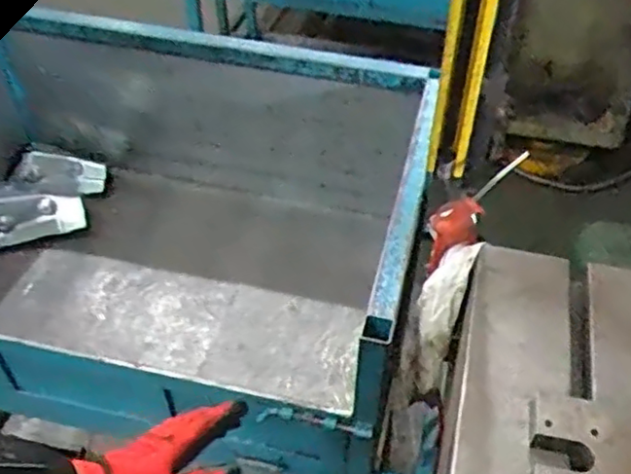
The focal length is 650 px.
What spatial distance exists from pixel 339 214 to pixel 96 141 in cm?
56.0

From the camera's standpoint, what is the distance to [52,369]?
1050 millimetres

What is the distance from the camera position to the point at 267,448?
1049mm

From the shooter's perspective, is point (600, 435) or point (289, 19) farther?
point (289, 19)

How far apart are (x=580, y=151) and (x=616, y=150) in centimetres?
14.8

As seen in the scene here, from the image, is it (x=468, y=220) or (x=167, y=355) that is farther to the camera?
(x=167, y=355)

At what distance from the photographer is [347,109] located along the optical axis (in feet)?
4.29

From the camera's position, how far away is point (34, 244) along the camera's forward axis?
1361 millimetres

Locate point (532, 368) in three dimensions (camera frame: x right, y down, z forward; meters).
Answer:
(0.241, 0.146, 0.713)

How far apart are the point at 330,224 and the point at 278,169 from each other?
16.5cm

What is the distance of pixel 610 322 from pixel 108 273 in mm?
979

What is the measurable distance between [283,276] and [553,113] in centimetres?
158.2

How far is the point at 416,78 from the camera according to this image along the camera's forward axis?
124.0cm

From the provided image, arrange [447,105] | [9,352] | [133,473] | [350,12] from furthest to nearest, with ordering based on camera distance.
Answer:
[350,12] > [9,352] > [447,105] > [133,473]

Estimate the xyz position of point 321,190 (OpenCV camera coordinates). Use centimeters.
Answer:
(1.4, -10.5, 146.7)

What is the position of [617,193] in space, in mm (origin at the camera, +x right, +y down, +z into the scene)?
(1233, -179, 2592)

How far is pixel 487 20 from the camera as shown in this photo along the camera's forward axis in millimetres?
711

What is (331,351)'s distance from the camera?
1232 mm

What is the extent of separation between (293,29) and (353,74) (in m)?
1.47

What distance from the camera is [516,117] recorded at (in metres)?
2.51

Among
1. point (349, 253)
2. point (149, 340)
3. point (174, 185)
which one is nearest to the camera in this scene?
point (149, 340)

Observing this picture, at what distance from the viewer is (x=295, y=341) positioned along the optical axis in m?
1.24

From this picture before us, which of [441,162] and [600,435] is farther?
[441,162]
